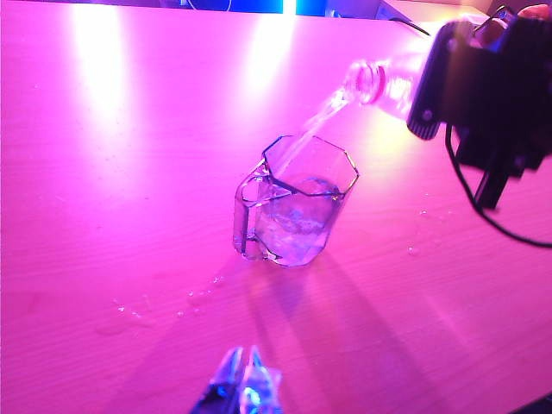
Relative to the camera, the uncapped bottle @ (387, 78) sits at a depth of 314 mm.
The mug @ (297, 212) lies ahead of the gripper tips, along the gripper axis, by 205 mm.
The arm's lateral step to align the jaws with the mug @ (297, 212) is 18 mm right.
In its own frame, the gripper should go toward the uncapped bottle @ (387, 78) by 90 mm right and 17 mm up.
